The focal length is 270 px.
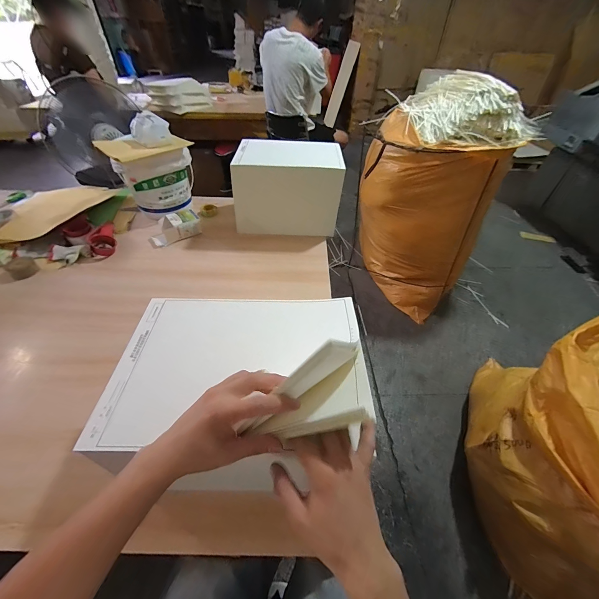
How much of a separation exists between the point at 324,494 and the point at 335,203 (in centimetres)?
85.8

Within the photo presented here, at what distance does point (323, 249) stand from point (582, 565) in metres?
1.151

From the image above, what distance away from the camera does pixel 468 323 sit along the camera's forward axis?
1741 mm

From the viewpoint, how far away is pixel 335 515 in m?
0.271

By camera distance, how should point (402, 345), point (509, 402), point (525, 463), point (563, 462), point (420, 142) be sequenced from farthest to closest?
point (402, 345) > point (420, 142) > point (509, 402) > point (525, 463) > point (563, 462)

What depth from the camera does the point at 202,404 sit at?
31.2 cm

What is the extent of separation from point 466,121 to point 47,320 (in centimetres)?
175.6

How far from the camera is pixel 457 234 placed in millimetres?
1440

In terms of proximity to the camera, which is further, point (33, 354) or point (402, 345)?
point (402, 345)

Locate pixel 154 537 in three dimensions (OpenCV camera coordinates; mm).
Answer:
(-237, 389, 445)

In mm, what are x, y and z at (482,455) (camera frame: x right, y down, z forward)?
(684, 583, 1020)

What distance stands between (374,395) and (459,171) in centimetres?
117.5

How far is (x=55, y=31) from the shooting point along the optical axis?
1562 millimetres

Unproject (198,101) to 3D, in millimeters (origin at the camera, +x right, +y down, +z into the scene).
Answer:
(-762, -1493, 2054)

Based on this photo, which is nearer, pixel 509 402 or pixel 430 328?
pixel 509 402

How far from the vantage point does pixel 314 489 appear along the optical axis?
0.944 feet

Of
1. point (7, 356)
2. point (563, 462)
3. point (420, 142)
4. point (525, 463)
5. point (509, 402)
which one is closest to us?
point (7, 356)

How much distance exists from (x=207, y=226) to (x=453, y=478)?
1.471 m

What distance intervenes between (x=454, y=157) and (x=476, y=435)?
122.6 centimetres

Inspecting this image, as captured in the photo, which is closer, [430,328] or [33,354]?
[33,354]

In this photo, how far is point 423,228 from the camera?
59.76 inches

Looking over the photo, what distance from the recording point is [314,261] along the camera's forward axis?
36.44 inches

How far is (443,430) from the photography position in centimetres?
129.4
